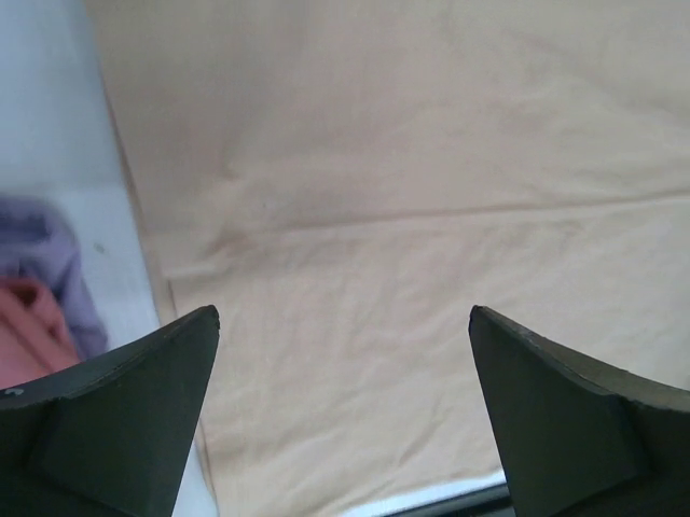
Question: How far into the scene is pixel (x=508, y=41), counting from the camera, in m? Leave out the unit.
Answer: 0.200

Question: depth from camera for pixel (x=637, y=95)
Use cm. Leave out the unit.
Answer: 22.4

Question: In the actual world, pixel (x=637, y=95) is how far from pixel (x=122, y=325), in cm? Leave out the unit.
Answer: 30.4

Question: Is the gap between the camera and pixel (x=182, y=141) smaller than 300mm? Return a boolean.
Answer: true

